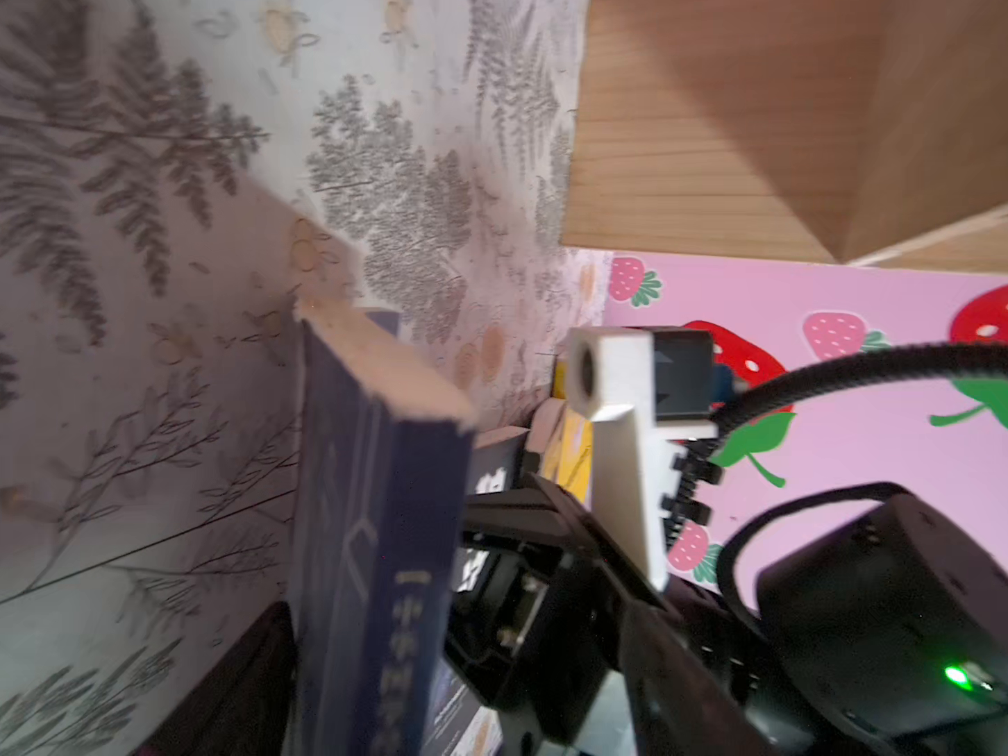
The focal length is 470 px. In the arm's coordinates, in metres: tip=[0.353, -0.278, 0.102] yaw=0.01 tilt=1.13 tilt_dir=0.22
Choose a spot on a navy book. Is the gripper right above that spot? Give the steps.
Navy book: at (352, 702)
Going straight down, the gripper lands at: (191, 510)
Error right in the picture: about -0.033 m, after correcting for the viewing angle (in raw pixels, the point is right of the landing spot)
Error up in the picture: about 0.015 m, after correcting for the viewing angle (in raw pixels, the point is below the landing spot)
Picture right, in the arm's axes = (cos(yaw), sin(yaw)) = (cos(0.01), sin(0.01)) = (1.000, 0.010)
Picture up, in the arm's axes = (-sin(yaw), cos(yaw)) = (-0.010, 1.000)
Move = error right * picture right + error up * picture up = -0.033 * (1.000, 0.010) + 0.015 * (-0.010, 1.000) = (-0.033, 0.015) m
Target = tip + move = (0.353, -0.278) + (-0.033, 0.015) = (0.320, -0.263) m
Distance to move = sqrt((-0.033)^2 + 0.015^2) = 0.036 m
Lined up (within 0.02 m)? 0.036 >= 0.02, so no
